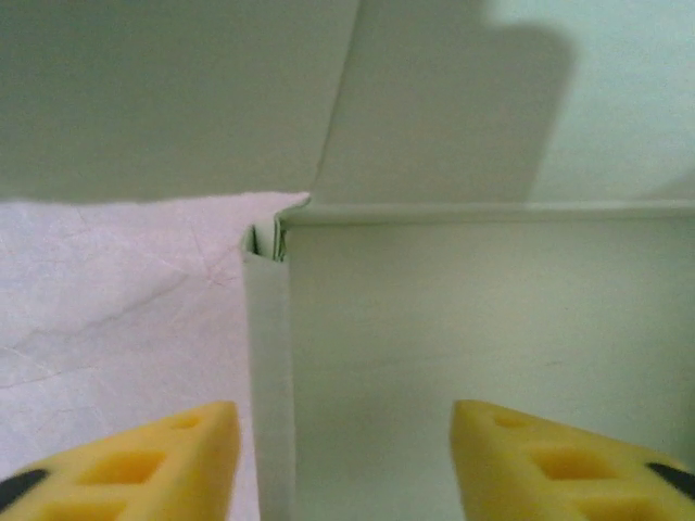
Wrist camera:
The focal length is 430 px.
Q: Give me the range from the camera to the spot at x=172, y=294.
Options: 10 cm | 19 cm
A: 19 cm
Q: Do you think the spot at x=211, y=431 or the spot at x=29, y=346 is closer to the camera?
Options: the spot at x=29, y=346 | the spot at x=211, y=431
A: the spot at x=211, y=431
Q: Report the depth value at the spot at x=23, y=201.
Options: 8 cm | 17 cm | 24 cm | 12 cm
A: 17 cm
